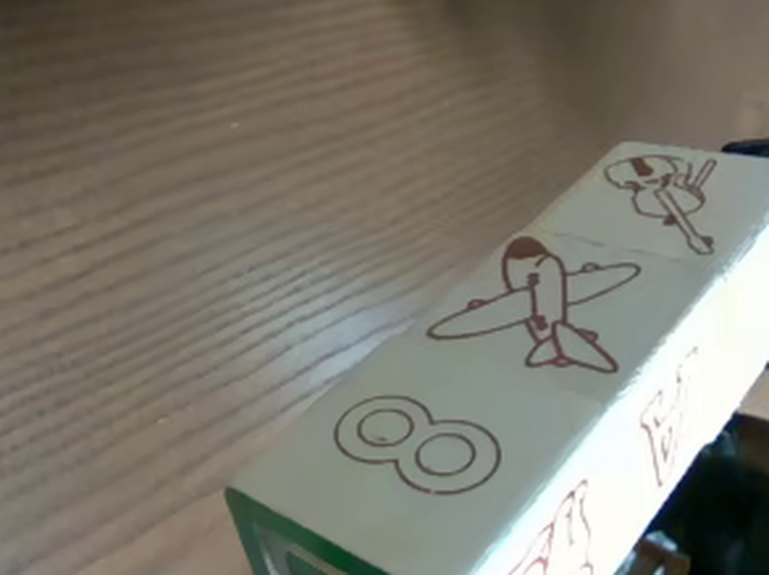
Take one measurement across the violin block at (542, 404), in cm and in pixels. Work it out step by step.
True size ≈ 3.9 cm
Opposite edges: (422, 316), (666, 495)
Size in the image = √((666 − 422)² + (495 − 316)²) = 303 px
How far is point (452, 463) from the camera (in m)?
0.095
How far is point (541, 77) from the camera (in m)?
0.321
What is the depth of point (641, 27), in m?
0.396
